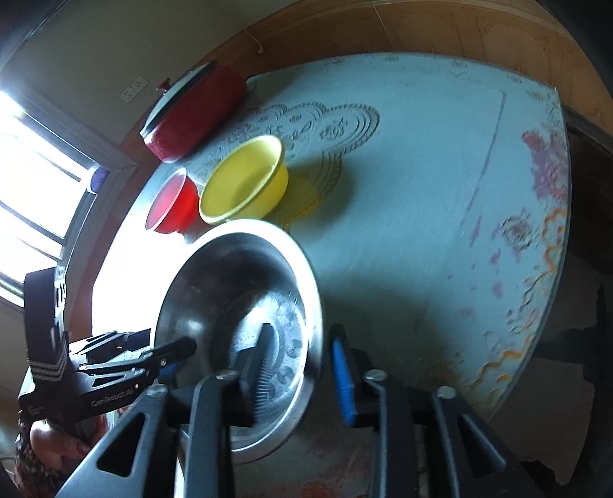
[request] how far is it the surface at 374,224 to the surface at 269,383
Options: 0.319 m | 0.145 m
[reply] 0.145 m
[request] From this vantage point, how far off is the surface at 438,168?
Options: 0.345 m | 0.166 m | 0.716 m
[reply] 0.166 m
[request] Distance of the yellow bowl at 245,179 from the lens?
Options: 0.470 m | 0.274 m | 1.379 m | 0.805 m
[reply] 0.274 m
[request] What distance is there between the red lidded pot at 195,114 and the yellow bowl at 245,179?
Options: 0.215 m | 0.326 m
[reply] 0.326 m
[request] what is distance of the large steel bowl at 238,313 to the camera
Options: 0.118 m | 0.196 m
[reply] 0.196 m
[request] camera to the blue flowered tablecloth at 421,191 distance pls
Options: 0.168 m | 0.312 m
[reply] 0.168 m
